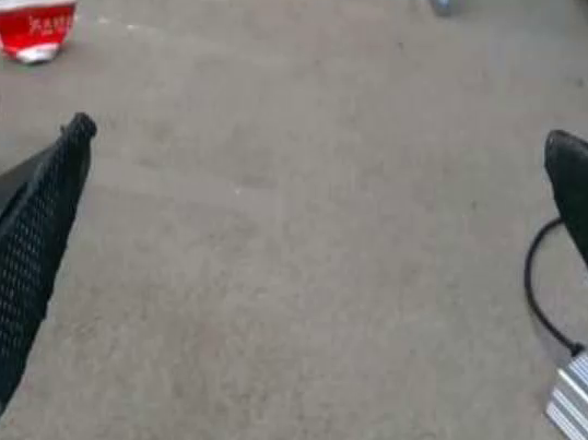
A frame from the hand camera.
**Question:** Roughly how far is pixel (61, 194) from pixel (174, 333) in the actual scene, in centimetres? Digits only.
**Answer:** 45.4

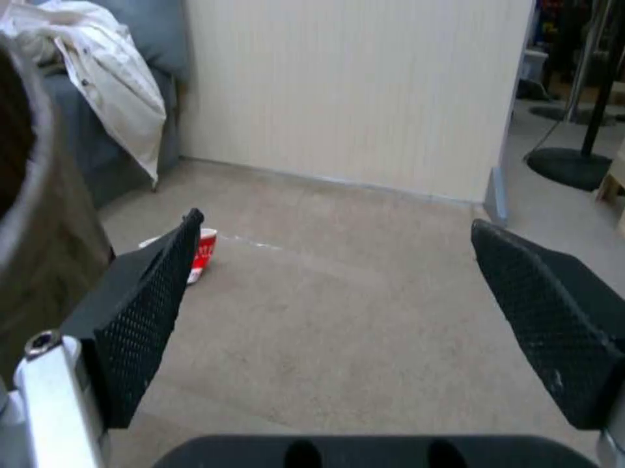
**Question:** Roughly how far is pixel (237, 323) from pixel (272, 166) in the actual scene, in centimetres? Digits only.
**Answer:** 68.2

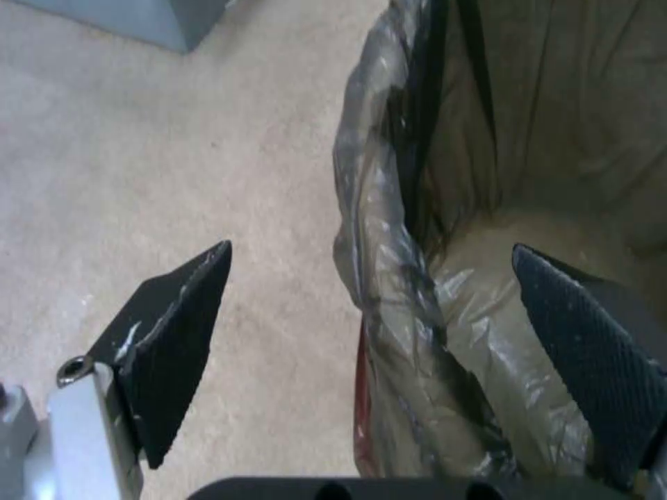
**Question:** Roughly how far is pixel (99, 314) from pixel (65, 164) in the actual scene, in centimetres? Digits only.
**Answer:** 20.2

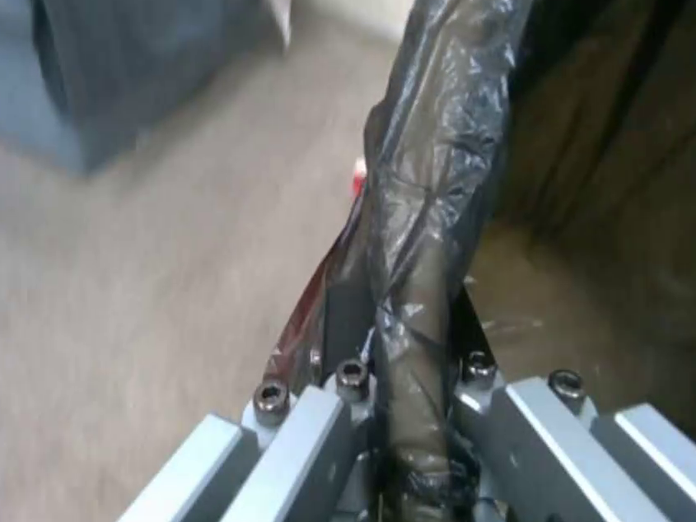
**Question:** Roughly how far is pixel (278, 58) from pixel (231, 105) in the actual scene, in centimetres? Digits only.
**Answer:** 19.5

